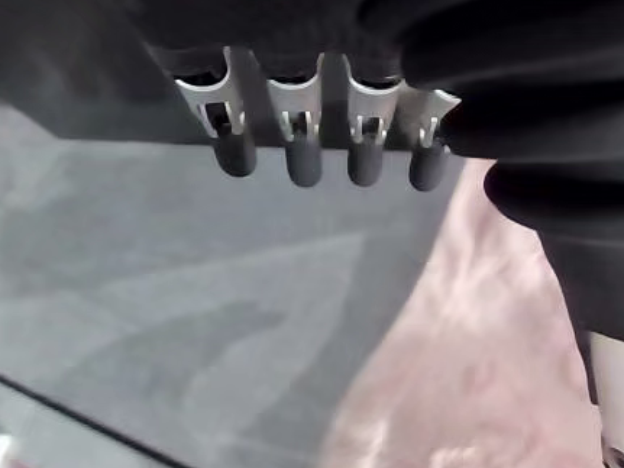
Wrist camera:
[request] At what distance from the camera does pixel (x=604, y=409) appear?
[reply] About 9cm
[request] What depth does the camera see pixel (x=175, y=38) at?
[reply] About 8cm
[request] Report the depth value at pixel (x=226, y=23).
[reply] About 7cm
[request] Note to self: check how much farther pixel (x=617, y=441) is from the camera than pixel (x=558, y=260).
[reply] About 3cm
[request] What's the camera depth reading for pixel (x=607, y=461)?
[reply] About 9cm
[request] So how far away from us is pixel (x=572, y=229) in this picture?
[reply] About 5cm
[request] How far do you reckon pixel (x=226, y=23) is from pixel (x=558, y=260)?
[reply] About 6cm
[request] Between pixel (x=572, y=229) and pixel (x=604, y=409), how far is it?
[reply] About 6cm
